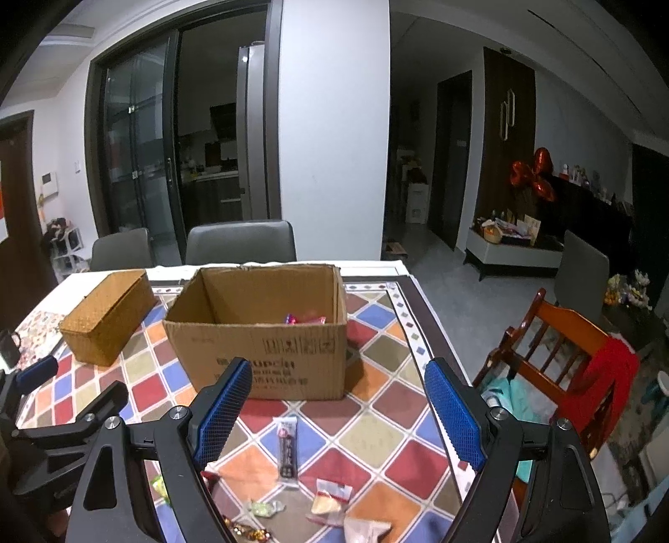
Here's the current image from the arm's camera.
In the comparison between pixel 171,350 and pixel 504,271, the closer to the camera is pixel 171,350.
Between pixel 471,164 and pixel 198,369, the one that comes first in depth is pixel 198,369.
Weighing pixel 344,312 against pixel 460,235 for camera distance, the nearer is pixel 344,312.
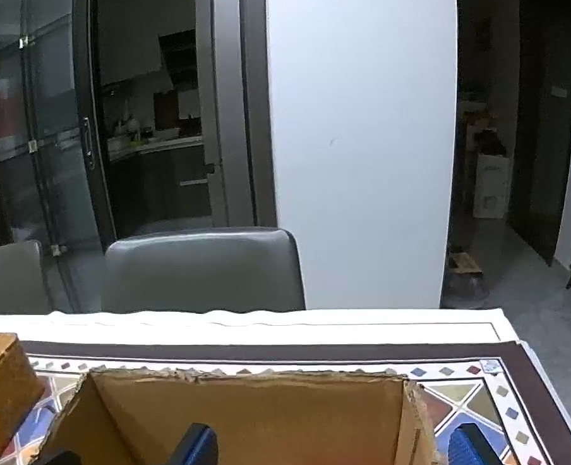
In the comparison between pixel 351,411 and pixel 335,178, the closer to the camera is pixel 351,411.
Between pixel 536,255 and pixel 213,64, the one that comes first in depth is pixel 213,64.
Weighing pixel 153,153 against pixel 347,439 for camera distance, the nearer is pixel 347,439.
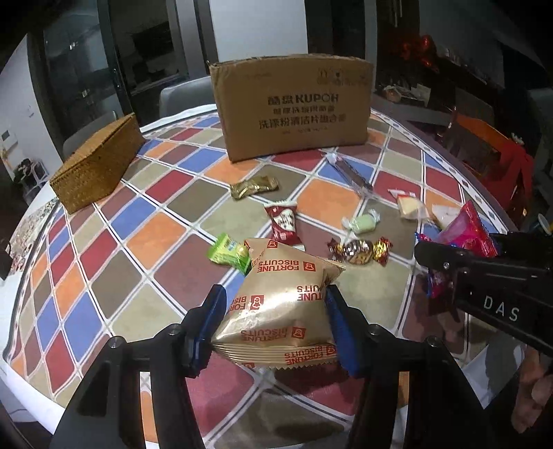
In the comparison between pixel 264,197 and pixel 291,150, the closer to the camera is pixel 264,197.
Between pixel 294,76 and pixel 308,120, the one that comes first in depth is pixel 294,76.
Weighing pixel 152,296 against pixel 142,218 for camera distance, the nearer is pixel 152,296.
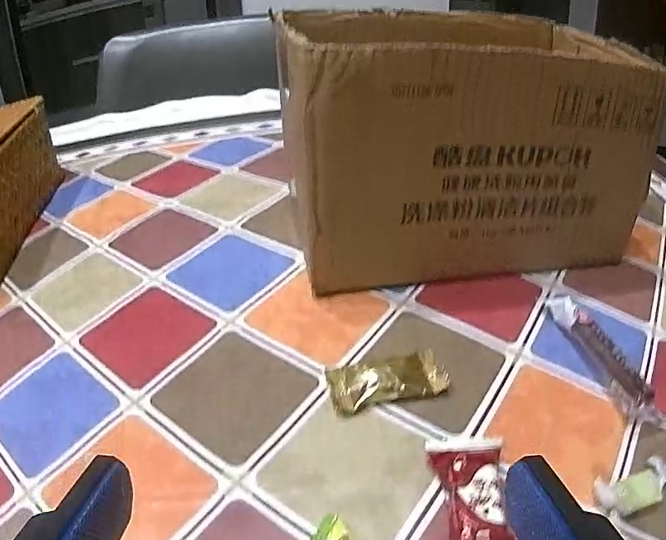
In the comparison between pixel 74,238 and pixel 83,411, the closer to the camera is pixel 83,411.
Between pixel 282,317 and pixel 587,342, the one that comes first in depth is pixel 587,342.
